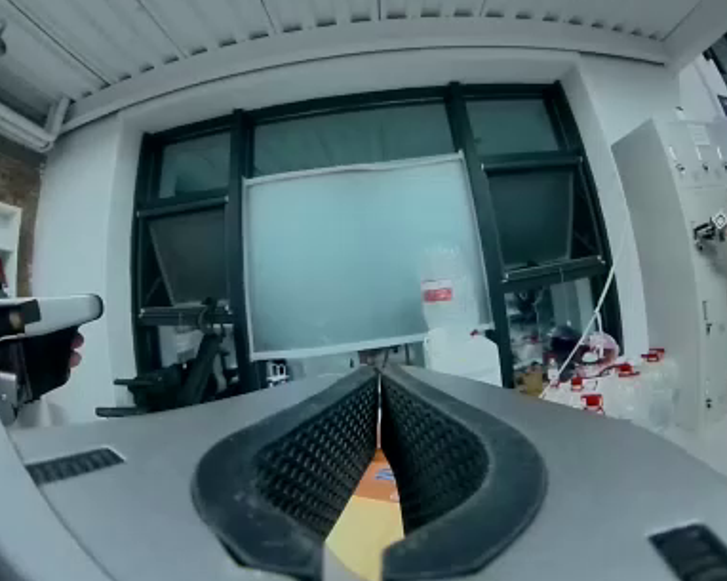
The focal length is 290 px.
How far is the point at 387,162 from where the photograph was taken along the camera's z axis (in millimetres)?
1873

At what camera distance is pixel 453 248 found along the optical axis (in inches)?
50.63

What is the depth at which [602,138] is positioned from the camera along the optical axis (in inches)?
56.52

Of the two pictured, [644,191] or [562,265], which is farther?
[562,265]

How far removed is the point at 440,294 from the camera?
128.8 centimetres

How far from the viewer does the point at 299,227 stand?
1919 mm

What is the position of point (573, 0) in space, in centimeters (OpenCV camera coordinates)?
(147.9, -193.2, 105.5)

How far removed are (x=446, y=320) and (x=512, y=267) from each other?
1.10m

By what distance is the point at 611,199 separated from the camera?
4.978ft

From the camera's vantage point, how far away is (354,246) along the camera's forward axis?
1.91 metres

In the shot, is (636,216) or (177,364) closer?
(636,216)

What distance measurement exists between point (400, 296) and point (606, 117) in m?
1.98

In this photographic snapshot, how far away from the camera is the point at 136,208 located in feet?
6.27

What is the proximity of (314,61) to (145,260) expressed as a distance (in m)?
1.96

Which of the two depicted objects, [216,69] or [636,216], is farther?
[216,69]

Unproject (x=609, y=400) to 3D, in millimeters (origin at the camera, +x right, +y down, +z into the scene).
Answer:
(1150, 592, 1118)

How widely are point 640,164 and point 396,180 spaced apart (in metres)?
1.61

